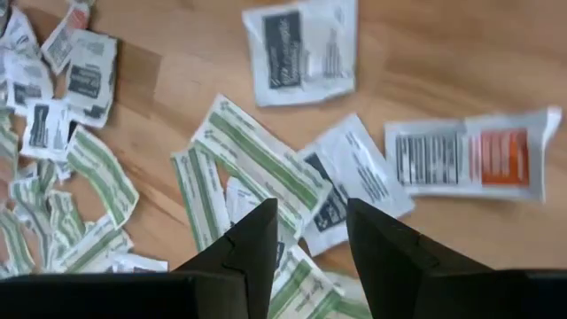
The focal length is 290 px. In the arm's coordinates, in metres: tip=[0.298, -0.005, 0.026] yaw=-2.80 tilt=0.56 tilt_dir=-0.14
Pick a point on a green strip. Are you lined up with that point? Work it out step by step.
Green strip: at (296, 186)
Spot straight below the gripper: (344, 192)
Offset right in the picture ≈ -0.025 m
Offset up in the picture ≈ 0.001 m
Picture right, in the arm's axes = (cos(yaw), sin(yaw)) = (cos(-2.80), sin(-2.80)) = (-0.942, -0.335)
Picture up, in the arm's axes = (-sin(yaw), cos(yaw)) = (0.335, -0.942)
Move = offset right * picture right + offset up * picture up = -0.025 * (-0.942, -0.335) + 0.001 * (0.335, -0.942) = (0.024, 0.007) m
Target = tip + move = (0.298, -0.005) + (0.024, 0.007) = (0.322, 0.002) m
Distance to move = sqrt(0.024^2 + 0.007^2) = 0.025 m
Lined up (within 0.02 m)? 0.025 >= 0.02, so no
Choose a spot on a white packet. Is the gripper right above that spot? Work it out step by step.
White packet: at (475, 156)
Spot straight below the gripper: (344, 192)
Offset right in the picture ≈ 0.053 m
Offset up in the picture ≈ 0.020 m
Picture right, in the arm's axes = (cos(yaw), sin(yaw)) = (cos(-2.80), sin(-2.80)) = (-0.942, -0.335)
Picture up, in the arm's axes = (-sin(yaw), cos(yaw)) = (0.335, -0.942)
Move = offset right * picture right + offset up * picture up = 0.053 * (-0.942, -0.335) + 0.020 * (0.335, -0.942) = (-0.043, -0.037) m
Target = tip + move = (0.298, -0.005) + (-0.043, -0.037) = (0.255, -0.042) m
Distance to move = sqrt((-0.043)^2 + (-0.037)^2) = 0.057 m
Lined up (within 0.02 m)? 0.057 >= 0.02, so no
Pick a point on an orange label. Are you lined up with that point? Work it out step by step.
Orange label: at (505, 162)
Spot straight below the gripper: (344, 192)
Offset right in the picture ≈ 0.063 m
Offset up in the picture ≈ 0.018 m
Picture right, in the arm's axes = (cos(yaw), sin(yaw)) = (cos(-2.80), sin(-2.80)) = (-0.942, -0.335)
Picture up, in the arm's axes = (-sin(yaw), cos(yaw)) = (0.335, -0.942)
Move = offset right * picture right + offset up * picture up = 0.063 * (-0.942, -0.335) + 0.018 * (0.335, -0.942) = (-0.053, -0.038) m
Target = tip + move = (0.298, -0.005) + (-0.053, -0.038) = (0.245, -0.043) m
Distance to move = sqrt((-0.053)^2 + (-0.038)^2) = 0.065 m
Lined up (within 0.02 m)? 0.065 >= 0.02, so no
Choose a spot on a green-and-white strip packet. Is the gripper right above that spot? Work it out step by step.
Green-and-white strip packet: at (91, 159)
Spot straight below the gripper: (344, 192)
Offset right in the picture ≈ -0.196 m
Offset up in the picture ≈ 0.007 m
Picture right, in the arm's axes = (cos(yaw), sin(yaw)) = (cos(-2.80), sin(-2.80)) = (-0.942, -0.335)
Picture up, in the arm's axes = (-sin(yaw), cos(yaw)) = (0.335, -0.942)
Move = offset right * picture right + offset up * picture up = -0.196 * (-0.942, -0.335) + 0.007 * (0.335, -0.942) = (0.187, 0.059) m
Target = tip + move = (0.298, -0.005) + (0.187, 0.059) = (0.485, 0.054) m
Distance to move = sqrt(0.187^2 + 0.059^2) = 0.196 m
Lined up (within 0.02 m)? 0.196 >= 0.02, so no
